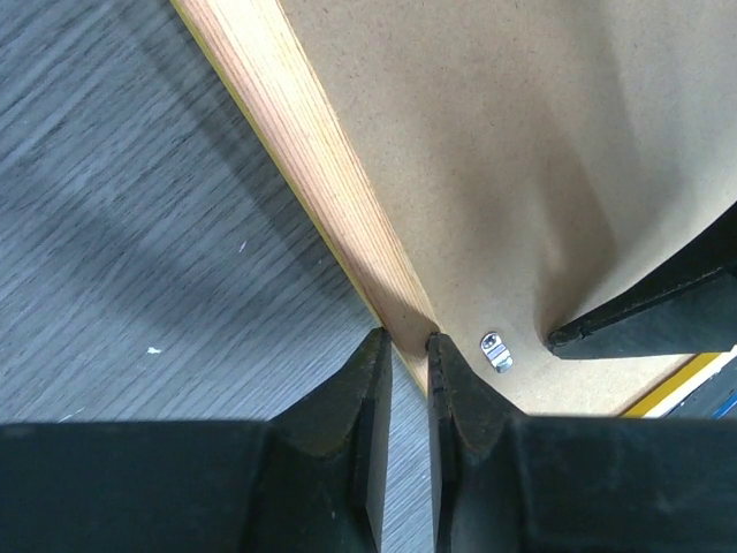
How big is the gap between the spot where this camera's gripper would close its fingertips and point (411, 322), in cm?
0.6

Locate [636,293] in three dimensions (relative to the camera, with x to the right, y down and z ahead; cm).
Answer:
(8.6, 0.5, 15.1)

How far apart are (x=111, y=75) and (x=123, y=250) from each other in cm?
3.8

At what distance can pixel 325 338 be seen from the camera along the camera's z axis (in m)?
0.157

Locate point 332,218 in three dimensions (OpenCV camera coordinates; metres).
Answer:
(-0.008, -0.014, 0.122)

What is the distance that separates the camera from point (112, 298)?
124 mm

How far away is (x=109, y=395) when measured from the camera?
0.137 m

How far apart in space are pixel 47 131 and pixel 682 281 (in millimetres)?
160

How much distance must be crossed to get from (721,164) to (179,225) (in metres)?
0.192

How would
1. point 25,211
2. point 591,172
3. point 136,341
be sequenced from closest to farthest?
1. point 25,211
2. point 136,341
3. point 591,172

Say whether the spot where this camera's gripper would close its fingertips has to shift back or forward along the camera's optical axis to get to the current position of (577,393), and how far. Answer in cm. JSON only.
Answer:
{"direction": "forward", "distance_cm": 7.0}

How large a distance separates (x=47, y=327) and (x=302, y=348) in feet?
0.211

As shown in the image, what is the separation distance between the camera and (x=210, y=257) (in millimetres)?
128

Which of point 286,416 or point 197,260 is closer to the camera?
point 286,416

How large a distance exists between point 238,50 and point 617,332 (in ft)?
0.463

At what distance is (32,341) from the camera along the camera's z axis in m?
0.122

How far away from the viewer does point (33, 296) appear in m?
0.117

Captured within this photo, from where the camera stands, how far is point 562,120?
14.0 cm

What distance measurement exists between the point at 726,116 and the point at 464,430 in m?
0.168

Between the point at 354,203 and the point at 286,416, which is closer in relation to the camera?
the point at 286,416

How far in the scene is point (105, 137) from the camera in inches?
4.18

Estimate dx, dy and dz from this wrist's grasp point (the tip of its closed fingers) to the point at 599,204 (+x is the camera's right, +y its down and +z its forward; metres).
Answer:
(0.067, -0.043, 0.014)

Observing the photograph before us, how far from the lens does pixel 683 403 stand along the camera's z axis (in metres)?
0.302

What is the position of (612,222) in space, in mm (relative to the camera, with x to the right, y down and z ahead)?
(87, -19, 170)

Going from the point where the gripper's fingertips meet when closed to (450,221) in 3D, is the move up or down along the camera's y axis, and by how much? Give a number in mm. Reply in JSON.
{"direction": "up", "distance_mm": 35}

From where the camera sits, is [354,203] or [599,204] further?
[599,204]

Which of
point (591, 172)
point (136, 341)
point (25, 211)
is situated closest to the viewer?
point (25, 211)
